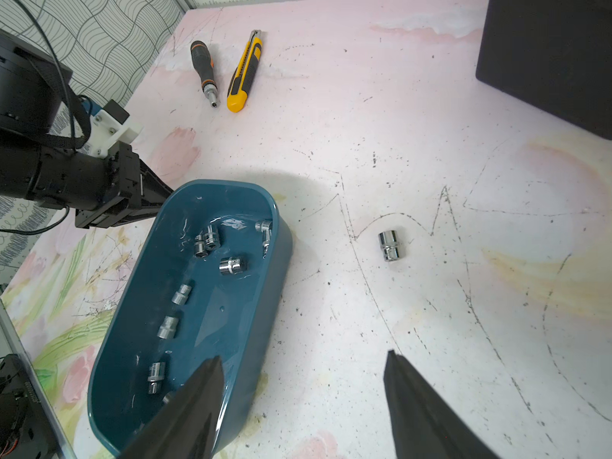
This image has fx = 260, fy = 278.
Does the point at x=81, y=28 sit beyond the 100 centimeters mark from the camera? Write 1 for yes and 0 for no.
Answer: 0
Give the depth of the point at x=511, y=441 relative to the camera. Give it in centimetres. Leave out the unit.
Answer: 18.6
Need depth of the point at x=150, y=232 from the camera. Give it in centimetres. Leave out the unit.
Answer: 29.2
